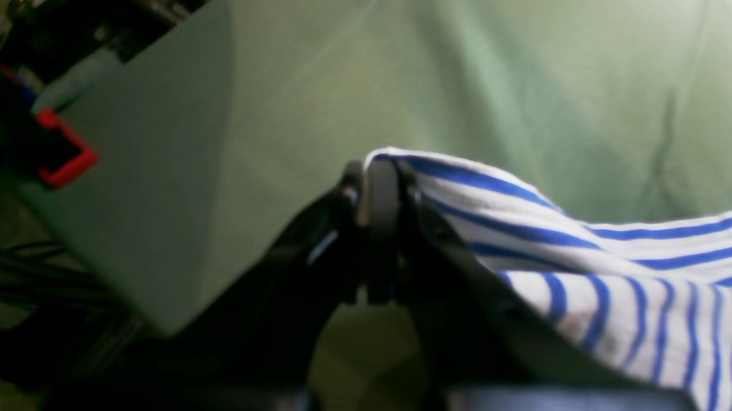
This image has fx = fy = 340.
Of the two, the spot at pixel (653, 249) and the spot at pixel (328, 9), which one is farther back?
The spot at pixel (328, 9) lies farther out.
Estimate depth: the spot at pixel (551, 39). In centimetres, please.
About 25.7 centimetres from the camera.
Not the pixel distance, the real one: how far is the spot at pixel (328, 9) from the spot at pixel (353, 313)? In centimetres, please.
It comes to 23.0 centimetres.
